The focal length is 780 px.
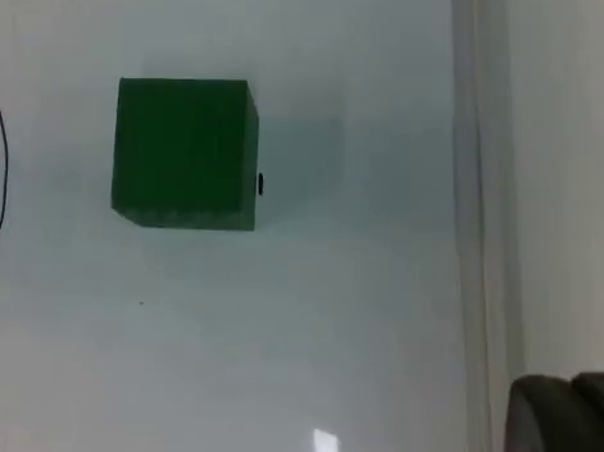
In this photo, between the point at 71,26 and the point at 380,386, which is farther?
the point at 71,26

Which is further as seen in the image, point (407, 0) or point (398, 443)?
point (407, 0)

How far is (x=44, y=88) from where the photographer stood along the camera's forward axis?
340 millimetres

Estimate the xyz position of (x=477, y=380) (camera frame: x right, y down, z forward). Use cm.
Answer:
(6.8, 6.1, 31.1)

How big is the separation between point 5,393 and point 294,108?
0.169 meters

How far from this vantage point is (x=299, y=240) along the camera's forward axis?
0.323 meters

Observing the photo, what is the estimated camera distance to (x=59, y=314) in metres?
0.324

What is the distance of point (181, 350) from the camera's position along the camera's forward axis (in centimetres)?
31.8

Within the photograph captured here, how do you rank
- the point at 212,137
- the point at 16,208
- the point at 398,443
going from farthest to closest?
the point at 16,208 > the point at 398,443 > the point at 212,137

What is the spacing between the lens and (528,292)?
1.042 feet

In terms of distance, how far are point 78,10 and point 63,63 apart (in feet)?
0.082

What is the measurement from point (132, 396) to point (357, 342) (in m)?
0.094

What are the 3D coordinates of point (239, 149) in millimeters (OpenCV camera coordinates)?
(-23, -28, 279)

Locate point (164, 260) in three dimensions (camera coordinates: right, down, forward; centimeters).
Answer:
(-5.7, 1.5, 32.5)

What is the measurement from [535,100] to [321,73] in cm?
8.9

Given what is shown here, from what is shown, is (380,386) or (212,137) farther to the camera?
(380,386)

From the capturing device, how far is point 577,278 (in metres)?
0.318

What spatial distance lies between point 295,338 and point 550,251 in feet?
0.354

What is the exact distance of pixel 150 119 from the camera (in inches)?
11.11

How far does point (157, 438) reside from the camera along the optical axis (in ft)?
1.029

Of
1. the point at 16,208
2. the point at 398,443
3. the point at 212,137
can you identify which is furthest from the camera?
the point at 16,208

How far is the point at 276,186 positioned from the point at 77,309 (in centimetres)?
9.8

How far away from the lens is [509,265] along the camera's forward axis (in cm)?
31.9
